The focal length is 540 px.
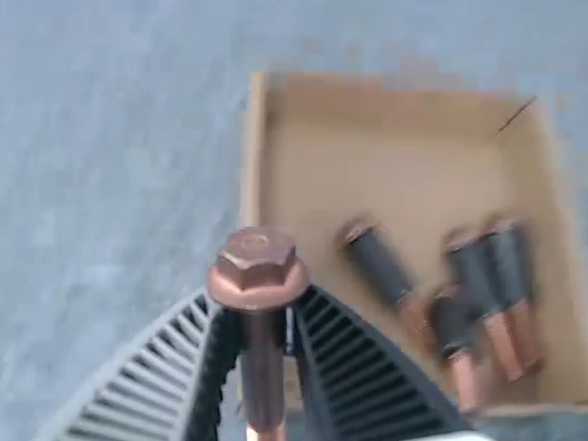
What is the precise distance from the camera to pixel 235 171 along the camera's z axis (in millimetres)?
276

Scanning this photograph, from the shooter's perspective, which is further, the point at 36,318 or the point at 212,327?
the point at 36,318

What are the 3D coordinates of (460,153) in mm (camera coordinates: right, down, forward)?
(91, -36, 296)

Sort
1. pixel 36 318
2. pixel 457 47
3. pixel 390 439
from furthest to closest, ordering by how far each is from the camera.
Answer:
pixel 457 47, pixel 36 318, pixel 390 439

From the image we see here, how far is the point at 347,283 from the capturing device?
25.4 centimetres

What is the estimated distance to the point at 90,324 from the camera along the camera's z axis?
0.767ft

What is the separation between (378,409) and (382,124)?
217mm

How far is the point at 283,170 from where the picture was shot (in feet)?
0.896

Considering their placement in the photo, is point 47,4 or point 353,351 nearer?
point 353,351

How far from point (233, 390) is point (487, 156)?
182 millimetres

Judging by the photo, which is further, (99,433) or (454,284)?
(454,284)

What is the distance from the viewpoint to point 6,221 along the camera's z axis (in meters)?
0.248

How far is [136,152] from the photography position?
0.888 ft

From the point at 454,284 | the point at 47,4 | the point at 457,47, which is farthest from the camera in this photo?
the point at 457,47

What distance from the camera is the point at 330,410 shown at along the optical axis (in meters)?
0.084

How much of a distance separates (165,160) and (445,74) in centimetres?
17.1

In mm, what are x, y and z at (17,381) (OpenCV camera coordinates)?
(-111, 65, 220)

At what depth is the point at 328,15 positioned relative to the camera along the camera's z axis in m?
0.326

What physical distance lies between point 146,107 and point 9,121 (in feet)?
0.212

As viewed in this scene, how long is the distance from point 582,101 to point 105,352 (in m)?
0.301

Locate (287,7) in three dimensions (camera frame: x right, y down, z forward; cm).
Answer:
(-0.4, -12.5, 32.3)

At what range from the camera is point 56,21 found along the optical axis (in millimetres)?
294

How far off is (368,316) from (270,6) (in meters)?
0.190
